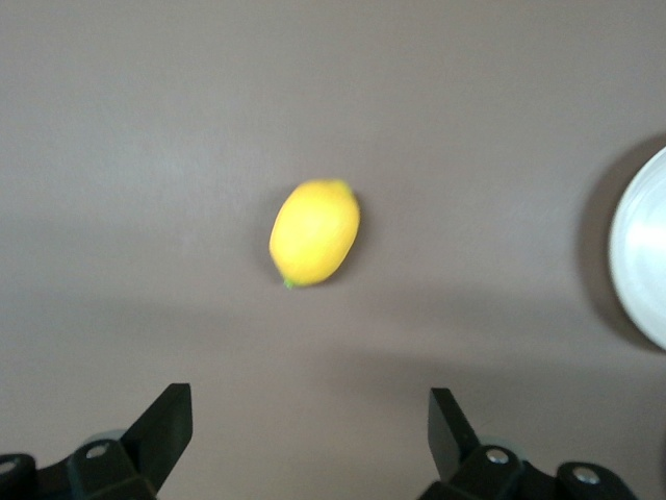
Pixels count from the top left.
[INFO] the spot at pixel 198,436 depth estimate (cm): 37
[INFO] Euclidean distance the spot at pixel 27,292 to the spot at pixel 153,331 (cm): 12
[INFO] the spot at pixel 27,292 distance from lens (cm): 36
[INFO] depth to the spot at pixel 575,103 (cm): 34
